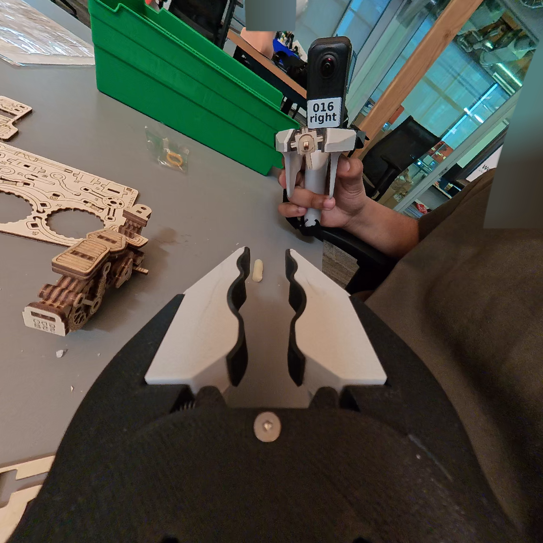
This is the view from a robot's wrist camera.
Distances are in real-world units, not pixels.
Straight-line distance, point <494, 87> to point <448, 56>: 0.99 m.
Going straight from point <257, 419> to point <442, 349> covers 0.23 m.
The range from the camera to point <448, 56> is 4.02 m.
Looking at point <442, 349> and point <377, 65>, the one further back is point <377, 65>.
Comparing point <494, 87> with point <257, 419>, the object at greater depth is point <494, 87>.
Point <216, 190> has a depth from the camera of 0.31 m.
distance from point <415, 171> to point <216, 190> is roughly 4.78 m
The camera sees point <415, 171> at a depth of 3.98 m.
